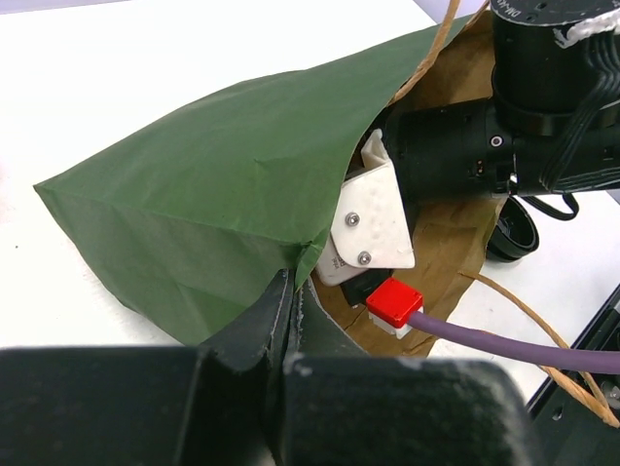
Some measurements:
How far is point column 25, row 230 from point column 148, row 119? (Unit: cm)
The vector from point column 25, row 230 to point column 148, row 119 has a length of 17.6 centimetres.

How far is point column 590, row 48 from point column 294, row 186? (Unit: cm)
The vector from point column 590, row 48 to point column 294, row 186 has a length of 11.8 centimetres.

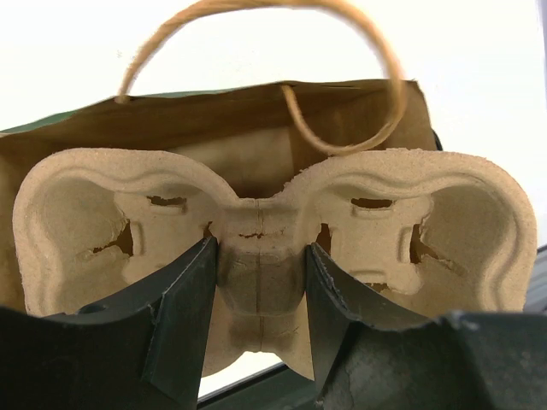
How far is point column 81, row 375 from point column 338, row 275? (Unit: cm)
The vector from point column 81, row 375 to point column 338, row 275 has a length of 7.0 centimetres.

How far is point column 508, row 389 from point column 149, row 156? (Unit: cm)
The vector from point column 508, row 389 to point column 149, row 156 has a length of 12.8 centimetres.

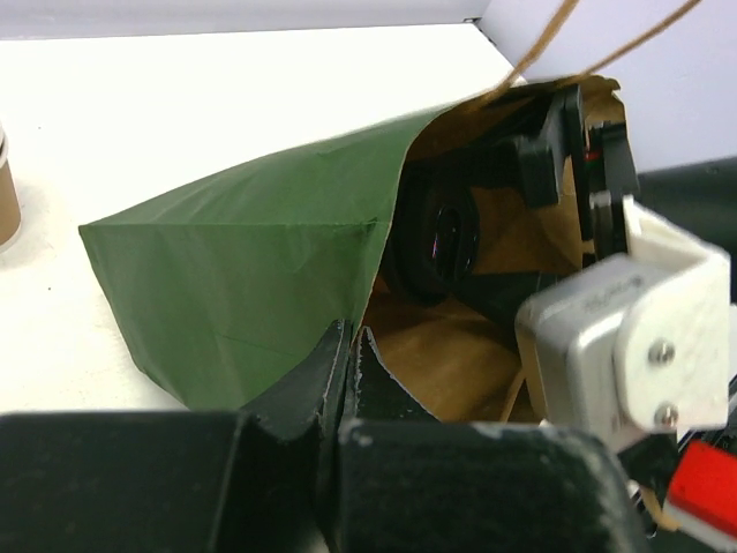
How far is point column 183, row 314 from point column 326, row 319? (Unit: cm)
The vector from point column 183, row 314 to point column 326, row 319 has a length of 10.8 centimetres.

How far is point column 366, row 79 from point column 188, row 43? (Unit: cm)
The vector from point column 366, row 79 to point column 188, row 43 has a length of 23.3 centimetres.

